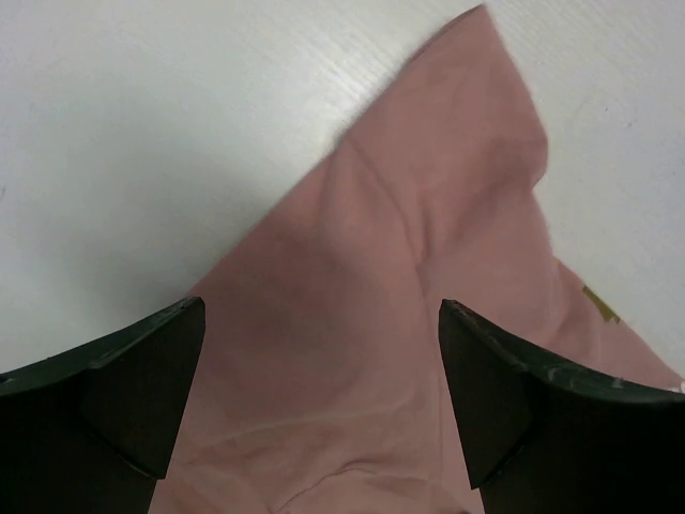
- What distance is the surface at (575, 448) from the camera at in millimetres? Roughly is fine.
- I'd estimate 64 millimetres.
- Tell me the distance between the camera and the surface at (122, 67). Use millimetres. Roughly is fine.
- About 215 millimetres.
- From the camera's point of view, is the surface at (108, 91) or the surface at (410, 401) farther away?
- I think the surface at (410, 401).
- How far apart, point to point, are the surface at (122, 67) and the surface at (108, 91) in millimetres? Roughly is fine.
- Around 14 millimetres, point to point.
